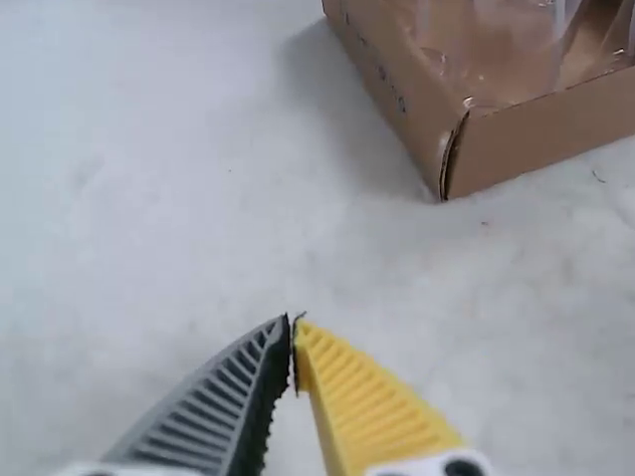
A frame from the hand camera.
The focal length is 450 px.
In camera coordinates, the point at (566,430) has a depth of 15 centimetres.
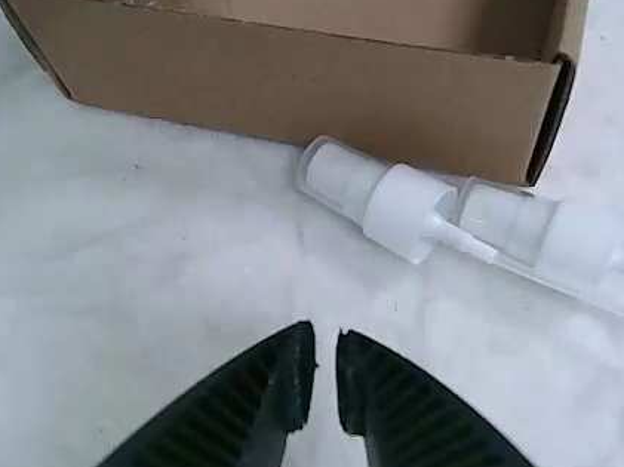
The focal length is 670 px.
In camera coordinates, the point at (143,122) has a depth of 22 centimetres.
